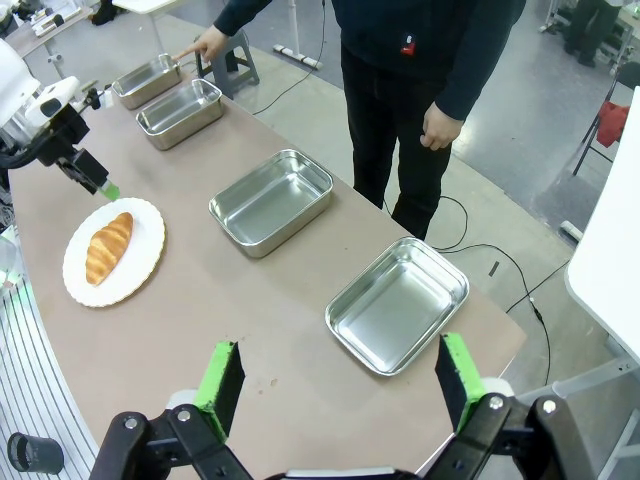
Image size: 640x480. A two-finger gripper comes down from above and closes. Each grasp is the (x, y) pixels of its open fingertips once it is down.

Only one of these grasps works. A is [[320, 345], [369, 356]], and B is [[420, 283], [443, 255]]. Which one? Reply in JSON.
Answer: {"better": "B", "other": "slips"}

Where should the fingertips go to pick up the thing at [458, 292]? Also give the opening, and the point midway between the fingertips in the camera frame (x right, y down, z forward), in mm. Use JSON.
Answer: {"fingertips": [[372, 250], [387, 287]], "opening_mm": 63, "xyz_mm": [85, 32, 519]}

